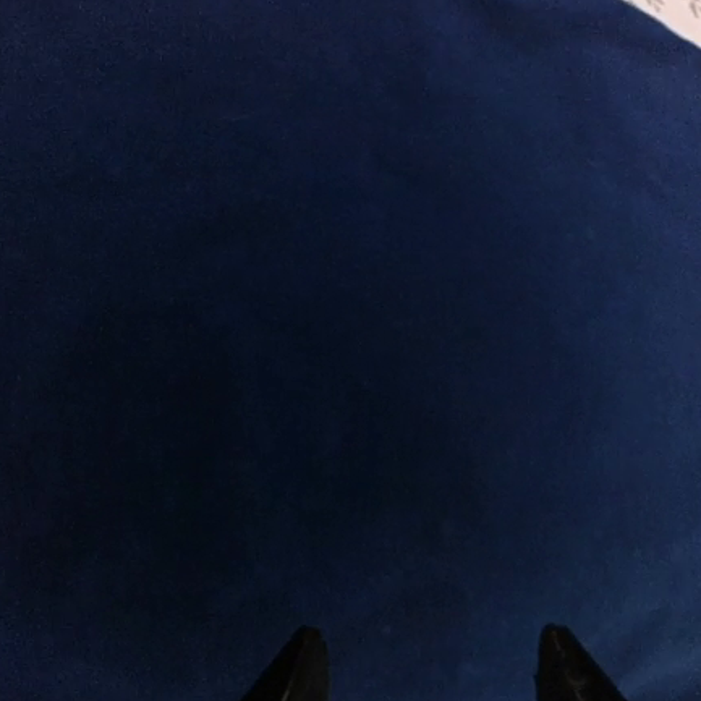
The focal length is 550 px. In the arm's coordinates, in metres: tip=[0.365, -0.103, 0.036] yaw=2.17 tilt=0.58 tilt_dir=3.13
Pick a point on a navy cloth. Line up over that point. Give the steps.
Navy cloth: at (426, 326)
Spot straight below the gripper: (393, 602)
Gap right in the picture ≈ 0.008 m
Gap up in the picture ≈ 0.063 m
Picture right, in the arm's axes = (cos(yaw), sin(yaw)) = (cos(2.17), sin(2.17)) = (-0.564, 0.826)
Picture up, in the arm's axes = (-sin(yaw), cos(yaw)) = (-0.826, -0.564)
Move = gap right × picture right + gap up × picture up = 0.008 × (-0.564, 0.826) + 0.063 × (-0.826, -0.564) = (-0.057, -0.029) m
Goal = tip + move = (0.365, -0.103) + (-0.057, -0.029) = (0.308, -0.132) m
Length of the move = √((-0.057)² + (-0.029)²) = 0.064 m
Lined up before the move (within 0.02 m)? 0.064 ≥ 0.02, so no
